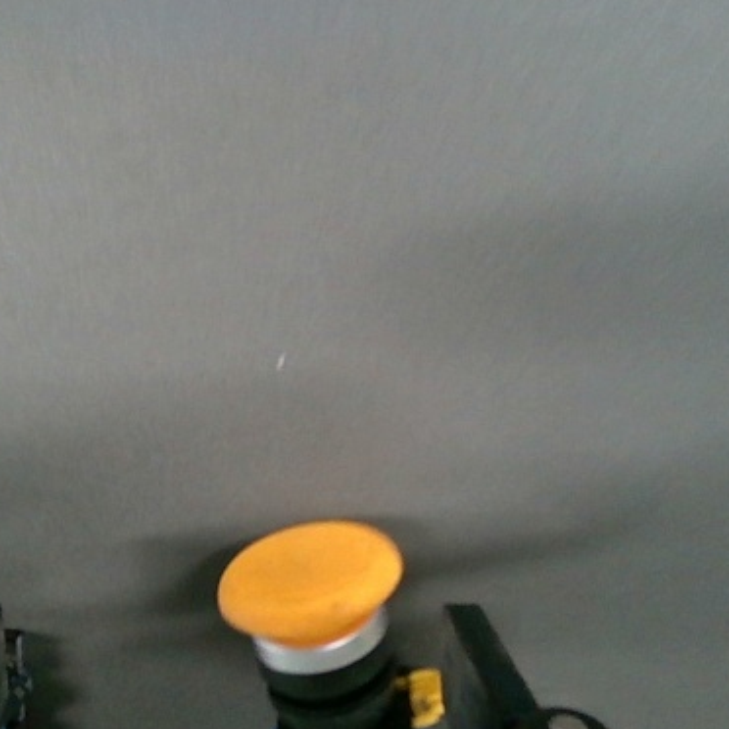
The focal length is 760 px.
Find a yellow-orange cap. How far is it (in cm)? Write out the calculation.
Location: (306, 583)
Endpoints: (224, 616), (398, 551)
Span in pixels = √((398 - 224)² + (616 - 551)²) = 186 px
Physical span ≈ 4.0 cm
Distance from the camera = focal length × physical span / span in pixels = 760 × 4.0 / 186 = 16.3 cm
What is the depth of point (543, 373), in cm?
16.7
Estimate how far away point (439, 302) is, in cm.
16.7
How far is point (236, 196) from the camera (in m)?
0.168
